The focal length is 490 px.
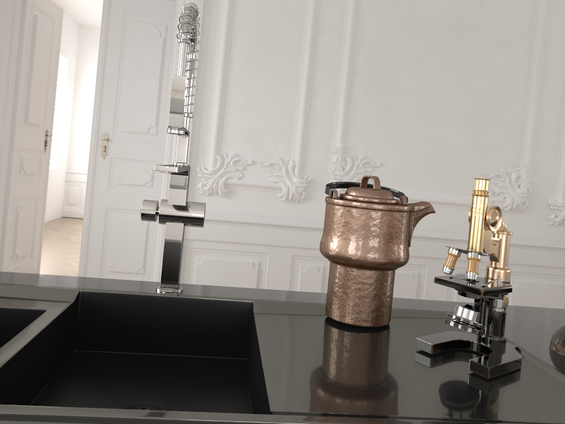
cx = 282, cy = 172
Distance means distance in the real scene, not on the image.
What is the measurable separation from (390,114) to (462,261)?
3.96ft

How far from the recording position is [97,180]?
3843mm

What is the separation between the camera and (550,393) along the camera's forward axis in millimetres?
684

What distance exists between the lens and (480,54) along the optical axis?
3.58m

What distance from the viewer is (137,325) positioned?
38.1 inches

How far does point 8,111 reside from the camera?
3707 millimetres

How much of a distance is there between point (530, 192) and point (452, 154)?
2.23 feet

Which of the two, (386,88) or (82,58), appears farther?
(82,58)

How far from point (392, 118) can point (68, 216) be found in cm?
659

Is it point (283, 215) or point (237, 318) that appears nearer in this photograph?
point (237, 318)

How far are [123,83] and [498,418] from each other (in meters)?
3.73

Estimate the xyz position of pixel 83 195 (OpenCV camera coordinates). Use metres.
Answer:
(-3.39, 0.39, 8.30)

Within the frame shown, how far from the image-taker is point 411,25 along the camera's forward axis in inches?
139

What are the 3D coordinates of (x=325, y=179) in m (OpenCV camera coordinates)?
(0.31, 0.04, 3.47)

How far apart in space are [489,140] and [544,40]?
2.82 feet

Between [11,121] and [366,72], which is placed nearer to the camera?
[366,72]

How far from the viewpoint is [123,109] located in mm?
3862

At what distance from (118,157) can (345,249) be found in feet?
10.8

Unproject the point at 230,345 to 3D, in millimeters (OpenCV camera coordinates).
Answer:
(-104, 350, 988)

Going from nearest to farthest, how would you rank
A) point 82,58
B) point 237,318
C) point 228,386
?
1. point 228,386
2. point 237,318
3. point 82,58

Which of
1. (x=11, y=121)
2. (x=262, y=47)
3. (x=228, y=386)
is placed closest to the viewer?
(x=228, y=386)

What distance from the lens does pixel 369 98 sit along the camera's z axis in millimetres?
3496

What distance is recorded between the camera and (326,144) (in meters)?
3.47
